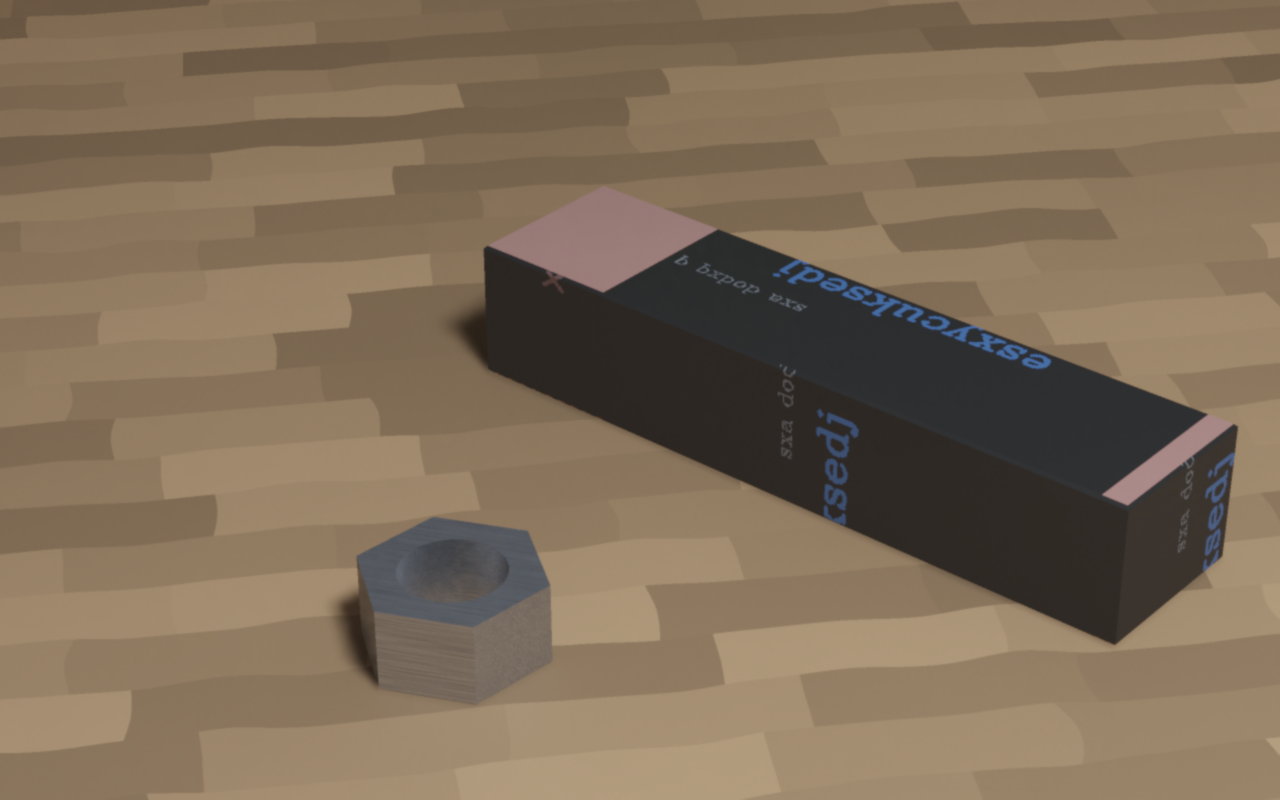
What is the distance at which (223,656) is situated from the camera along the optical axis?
615 millimetres

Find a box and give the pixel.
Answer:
(866, 409)

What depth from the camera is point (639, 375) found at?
684mm

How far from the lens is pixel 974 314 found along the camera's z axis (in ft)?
2.452

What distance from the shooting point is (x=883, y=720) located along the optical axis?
594 mm

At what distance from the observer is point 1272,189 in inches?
31.95

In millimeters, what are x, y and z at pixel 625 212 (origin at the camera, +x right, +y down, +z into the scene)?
(-4, -48, 719)

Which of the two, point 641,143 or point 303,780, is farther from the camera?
point 641,143

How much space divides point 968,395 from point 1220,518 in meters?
0.064

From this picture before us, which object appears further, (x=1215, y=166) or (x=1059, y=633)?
(x=1215, y=166)

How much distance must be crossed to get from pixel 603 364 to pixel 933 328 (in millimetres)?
83

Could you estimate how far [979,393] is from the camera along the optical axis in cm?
63.9

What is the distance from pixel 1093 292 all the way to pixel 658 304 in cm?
14.4

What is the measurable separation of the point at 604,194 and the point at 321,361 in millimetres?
85

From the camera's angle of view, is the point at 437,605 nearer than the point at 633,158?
Yes

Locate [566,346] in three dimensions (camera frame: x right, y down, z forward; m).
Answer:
(-0.018, -0.013, 0.698)

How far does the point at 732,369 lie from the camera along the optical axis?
26.04 inches

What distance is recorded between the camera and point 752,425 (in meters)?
0.664
